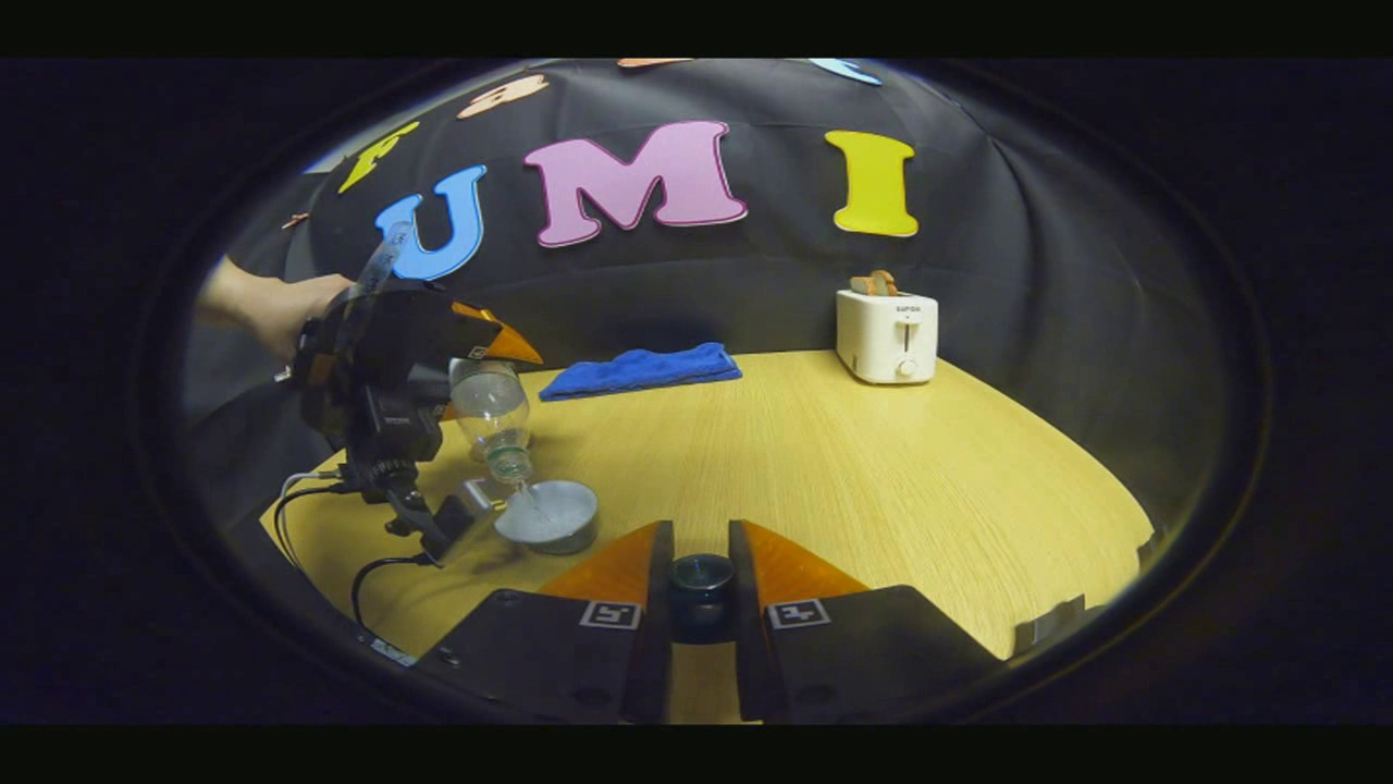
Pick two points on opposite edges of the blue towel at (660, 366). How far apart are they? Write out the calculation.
Real size ≈ 34.4 cm
Edges: (553, 380), (732, 358)
Apparent size = √((732 - 553)² + (380 - 358)²) = 180 px
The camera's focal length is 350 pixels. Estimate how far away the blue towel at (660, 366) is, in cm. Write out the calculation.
Distance from the camera = focal length · real size / apparent size = 350 · 34.4 / 180 = 66.9 cm
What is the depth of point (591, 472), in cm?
37.0
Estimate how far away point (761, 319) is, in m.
0.66
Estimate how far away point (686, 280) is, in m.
0.61
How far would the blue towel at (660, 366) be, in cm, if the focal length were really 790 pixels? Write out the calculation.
Distance from the camera = focal length · real size / apparent size = 790 · 34.4 / 180 = 151.0 cm
